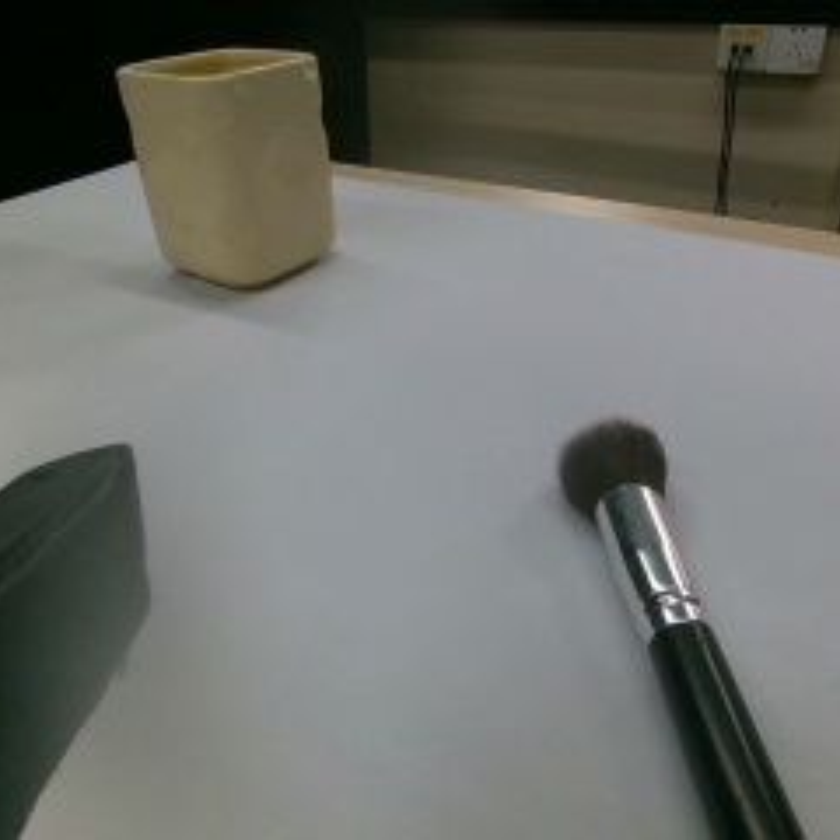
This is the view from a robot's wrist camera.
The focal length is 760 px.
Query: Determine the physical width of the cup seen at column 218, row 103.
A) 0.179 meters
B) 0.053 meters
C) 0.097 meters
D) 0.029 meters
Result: C
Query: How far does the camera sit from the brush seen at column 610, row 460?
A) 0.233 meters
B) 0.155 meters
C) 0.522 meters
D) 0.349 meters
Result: A
